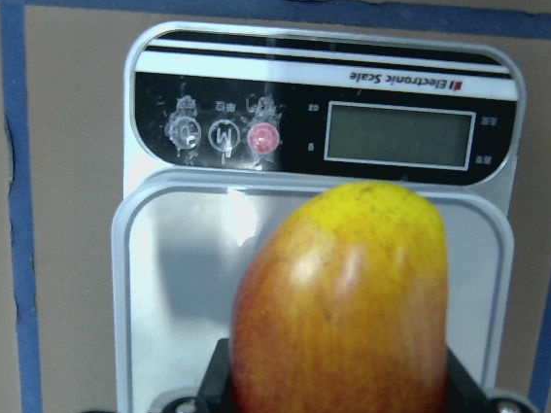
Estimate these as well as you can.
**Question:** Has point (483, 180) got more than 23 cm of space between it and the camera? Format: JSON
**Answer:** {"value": false}

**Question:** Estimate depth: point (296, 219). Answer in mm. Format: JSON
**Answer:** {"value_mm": 124}

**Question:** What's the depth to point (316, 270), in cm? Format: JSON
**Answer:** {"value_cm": 11.1}

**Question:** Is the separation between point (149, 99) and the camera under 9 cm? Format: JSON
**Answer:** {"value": false}

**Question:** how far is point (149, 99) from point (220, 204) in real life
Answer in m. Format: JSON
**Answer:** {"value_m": 0.047}

